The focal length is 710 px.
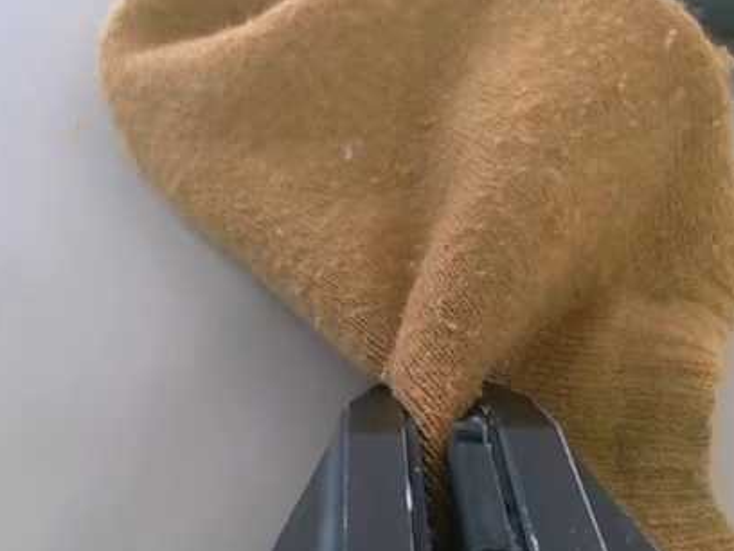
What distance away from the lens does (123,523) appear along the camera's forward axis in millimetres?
93

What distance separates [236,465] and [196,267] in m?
0.04

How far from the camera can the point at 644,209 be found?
0.10 meters

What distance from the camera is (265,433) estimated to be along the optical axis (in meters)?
0.10

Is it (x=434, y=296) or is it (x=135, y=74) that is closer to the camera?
(x=434, y=296)

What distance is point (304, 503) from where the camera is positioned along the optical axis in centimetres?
6.8

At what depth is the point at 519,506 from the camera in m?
0.06

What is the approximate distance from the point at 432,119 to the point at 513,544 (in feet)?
0.22

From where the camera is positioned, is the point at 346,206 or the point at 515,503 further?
the point at 346,206

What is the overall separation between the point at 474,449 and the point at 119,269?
7.2 cm

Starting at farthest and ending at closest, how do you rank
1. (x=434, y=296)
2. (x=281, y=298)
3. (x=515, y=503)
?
1. (x=281, y=298)
2. (x=434, y=296)
3. (x=515, y=503)

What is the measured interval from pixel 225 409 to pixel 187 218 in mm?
33

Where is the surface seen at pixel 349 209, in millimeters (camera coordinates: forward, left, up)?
(105, 3, 9)

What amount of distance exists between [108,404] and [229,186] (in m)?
0.04

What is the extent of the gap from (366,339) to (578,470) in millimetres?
34

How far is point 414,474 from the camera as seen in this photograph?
69 millimetres

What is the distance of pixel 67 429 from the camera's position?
10.2cm

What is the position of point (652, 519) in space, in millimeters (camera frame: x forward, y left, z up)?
(89, -37, -31)

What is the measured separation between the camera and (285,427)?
0.335 feet

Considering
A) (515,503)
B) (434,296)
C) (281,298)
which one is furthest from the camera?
(281,298)

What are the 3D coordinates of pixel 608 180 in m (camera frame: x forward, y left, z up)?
(0.096, -0.032, 0.012)

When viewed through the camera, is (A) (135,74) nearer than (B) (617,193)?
No

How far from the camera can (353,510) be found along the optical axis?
6.4cm
